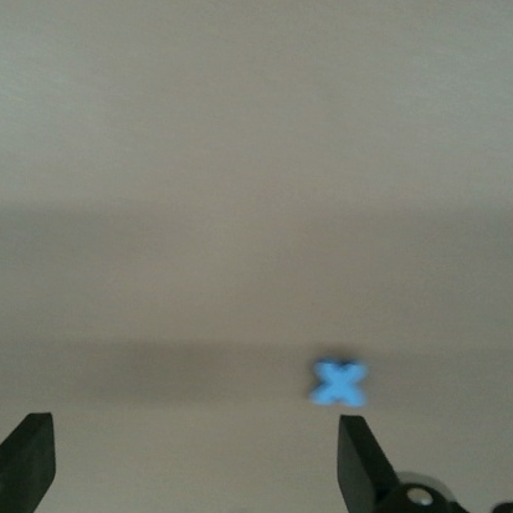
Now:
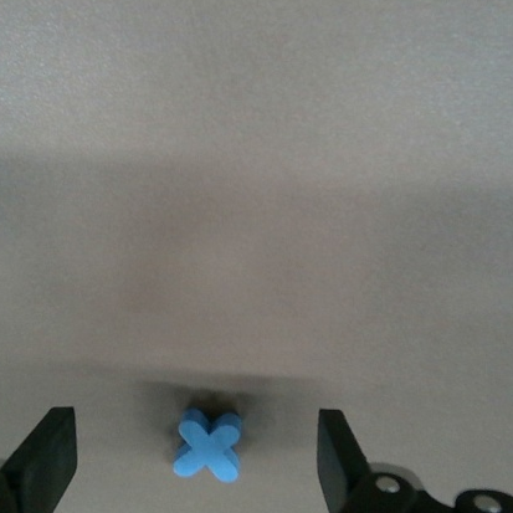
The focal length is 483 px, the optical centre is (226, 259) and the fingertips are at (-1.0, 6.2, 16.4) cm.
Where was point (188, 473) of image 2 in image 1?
[326, 402]
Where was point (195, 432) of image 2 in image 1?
[329, 370]
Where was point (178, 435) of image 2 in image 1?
[313, 375]
